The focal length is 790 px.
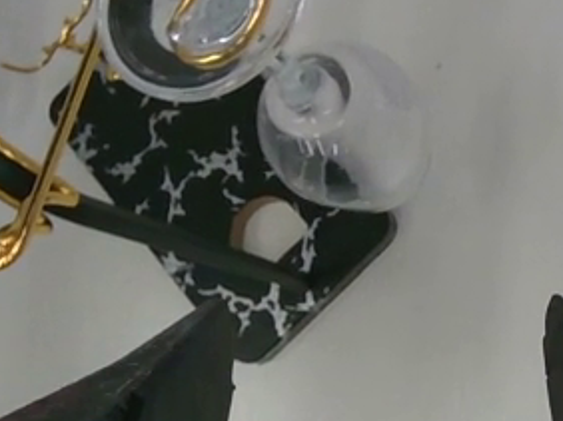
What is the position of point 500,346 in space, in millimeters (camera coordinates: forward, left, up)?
(470, -135, -84)

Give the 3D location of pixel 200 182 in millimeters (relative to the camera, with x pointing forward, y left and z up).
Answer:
(557, 54, 19)

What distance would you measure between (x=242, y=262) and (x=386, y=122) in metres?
0.120

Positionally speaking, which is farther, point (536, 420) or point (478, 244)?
point (478, 244)

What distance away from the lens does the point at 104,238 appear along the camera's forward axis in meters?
0.601

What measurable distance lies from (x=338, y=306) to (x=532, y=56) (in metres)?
0.208

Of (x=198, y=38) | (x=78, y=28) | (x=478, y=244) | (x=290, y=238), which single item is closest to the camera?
(x=198, y=38)

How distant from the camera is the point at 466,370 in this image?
1.561ft

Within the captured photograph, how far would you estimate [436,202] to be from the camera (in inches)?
19.85

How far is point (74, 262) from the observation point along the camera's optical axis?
60.6 centimetres

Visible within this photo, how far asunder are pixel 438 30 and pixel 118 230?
0.283 meters

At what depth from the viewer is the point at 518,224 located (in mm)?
480

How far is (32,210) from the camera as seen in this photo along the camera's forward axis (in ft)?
0.890

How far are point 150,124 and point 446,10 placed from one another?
22.5 cm

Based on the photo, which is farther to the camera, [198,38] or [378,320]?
[378,320]

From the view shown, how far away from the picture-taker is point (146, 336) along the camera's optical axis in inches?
22.43

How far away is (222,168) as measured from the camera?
0.552 metres

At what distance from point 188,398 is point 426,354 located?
38.9 centimetres

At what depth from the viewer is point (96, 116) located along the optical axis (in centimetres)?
60.3

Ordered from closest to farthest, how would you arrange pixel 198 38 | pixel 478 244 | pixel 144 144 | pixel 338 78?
1. pixel 198 38
2. pixel 338 78
3. pixel 478 244
4. pixel 144 144

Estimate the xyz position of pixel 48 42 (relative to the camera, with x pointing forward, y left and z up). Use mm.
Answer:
(659, 182, 133)

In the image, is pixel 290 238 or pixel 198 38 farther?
pixel 290 238

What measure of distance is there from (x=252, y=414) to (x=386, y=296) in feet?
0.391
